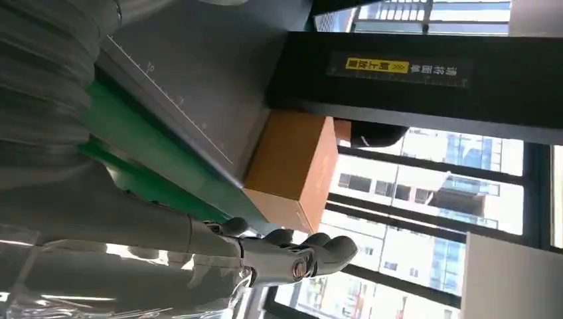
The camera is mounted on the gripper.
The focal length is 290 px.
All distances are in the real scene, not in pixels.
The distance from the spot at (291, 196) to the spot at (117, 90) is 13 inches.
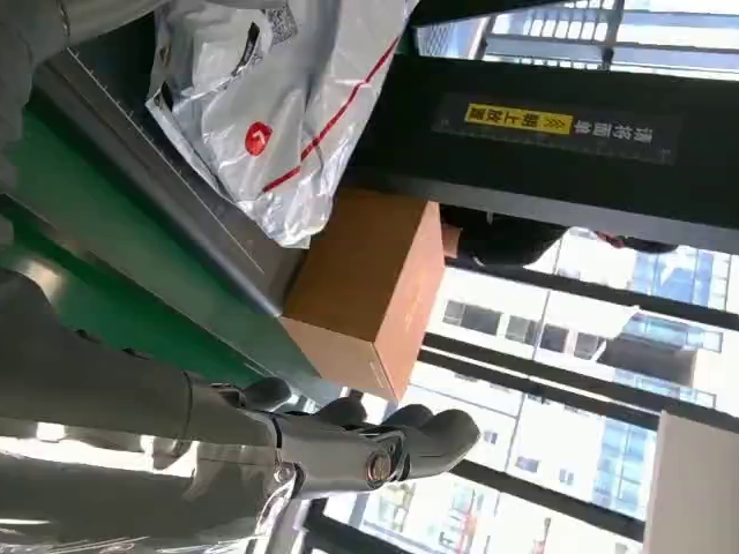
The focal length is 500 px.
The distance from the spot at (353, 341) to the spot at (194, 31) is 13 inches.
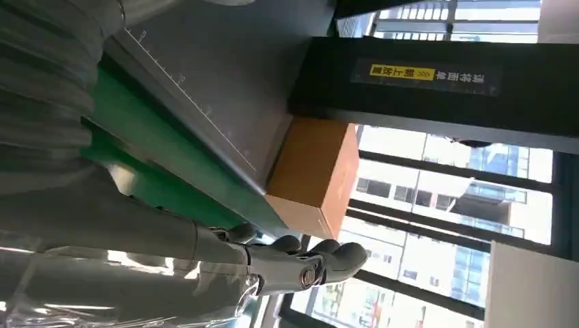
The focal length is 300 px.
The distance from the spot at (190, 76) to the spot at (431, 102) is 14 inches.
